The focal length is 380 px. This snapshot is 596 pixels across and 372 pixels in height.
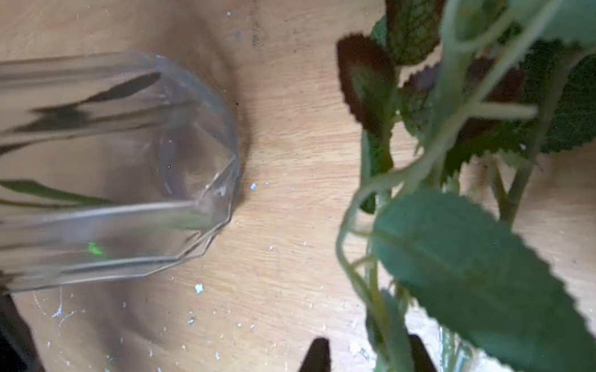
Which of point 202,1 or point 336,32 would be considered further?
point 202,1

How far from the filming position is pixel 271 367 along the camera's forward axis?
21.9 centimetres

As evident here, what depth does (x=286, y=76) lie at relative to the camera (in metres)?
0.18

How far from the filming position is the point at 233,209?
0.720 ft

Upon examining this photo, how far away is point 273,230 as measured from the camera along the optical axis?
8.05 inches

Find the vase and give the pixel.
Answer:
(88, 168)

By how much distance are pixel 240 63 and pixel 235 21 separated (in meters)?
0.02

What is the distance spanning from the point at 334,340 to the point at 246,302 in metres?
0.06

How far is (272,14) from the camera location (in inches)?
7.32

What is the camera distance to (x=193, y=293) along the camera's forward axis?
260 mm

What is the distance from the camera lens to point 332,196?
17.5 cm

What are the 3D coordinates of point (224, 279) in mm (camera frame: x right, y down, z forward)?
(-40, 50, 237)

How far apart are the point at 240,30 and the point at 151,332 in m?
0.21

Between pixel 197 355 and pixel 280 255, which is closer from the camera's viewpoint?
pixel 280 255

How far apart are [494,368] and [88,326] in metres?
0.35

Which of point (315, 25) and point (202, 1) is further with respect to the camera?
point (202, 1)

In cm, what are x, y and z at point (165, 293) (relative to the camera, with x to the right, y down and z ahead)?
(-8.7, 6.7, 28.4)

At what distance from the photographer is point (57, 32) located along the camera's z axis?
0.36 metres
